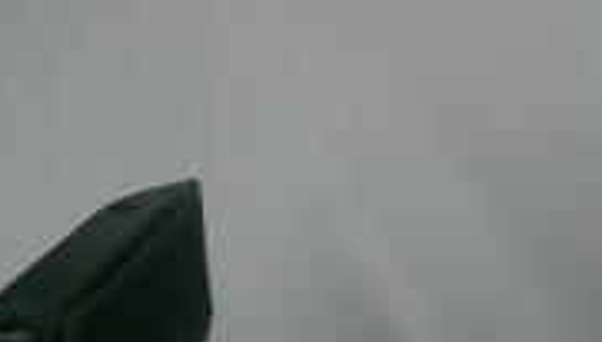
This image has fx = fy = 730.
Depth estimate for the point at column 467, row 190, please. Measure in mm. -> 174 mm
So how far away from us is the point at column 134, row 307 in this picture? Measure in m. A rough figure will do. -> 0.08 m
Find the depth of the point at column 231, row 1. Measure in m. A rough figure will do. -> 0.23 m
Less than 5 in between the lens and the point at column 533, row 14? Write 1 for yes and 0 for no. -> 0
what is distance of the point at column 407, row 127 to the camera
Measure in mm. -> 188 mm
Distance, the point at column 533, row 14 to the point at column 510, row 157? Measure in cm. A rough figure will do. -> 5 cm
